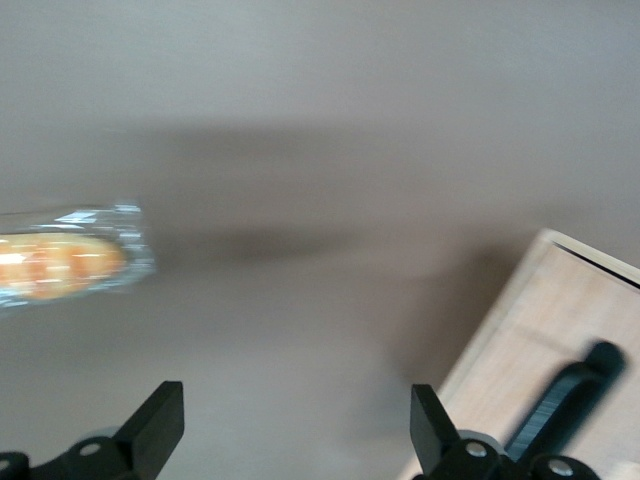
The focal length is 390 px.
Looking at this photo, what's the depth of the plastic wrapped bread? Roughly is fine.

Roughly 37 cm.

